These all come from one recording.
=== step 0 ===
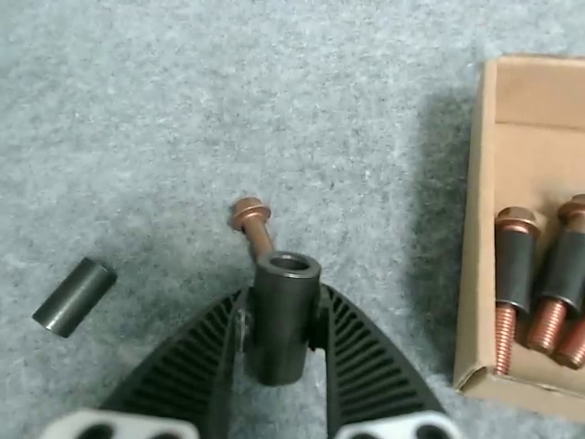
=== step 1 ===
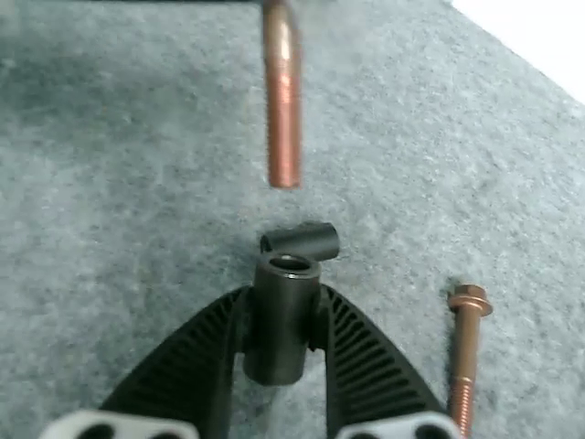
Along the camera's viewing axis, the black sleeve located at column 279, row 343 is 122mm out.
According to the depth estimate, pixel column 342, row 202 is 224mm from the camera.
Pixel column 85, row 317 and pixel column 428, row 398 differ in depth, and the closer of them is pixel column 428, row 398.
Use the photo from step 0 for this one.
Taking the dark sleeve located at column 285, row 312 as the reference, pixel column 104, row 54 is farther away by 182mm.
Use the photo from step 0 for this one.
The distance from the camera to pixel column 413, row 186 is 212mm.
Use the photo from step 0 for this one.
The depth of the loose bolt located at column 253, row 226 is 196mm.
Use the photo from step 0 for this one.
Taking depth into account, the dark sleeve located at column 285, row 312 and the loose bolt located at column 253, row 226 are 81mm apart.
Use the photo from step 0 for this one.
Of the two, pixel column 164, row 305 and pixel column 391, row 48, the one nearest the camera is pixel column 164, row 305.
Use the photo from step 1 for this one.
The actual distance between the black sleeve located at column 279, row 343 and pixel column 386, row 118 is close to 195mm.
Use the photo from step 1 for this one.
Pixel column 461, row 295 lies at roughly 197mm from the camera.
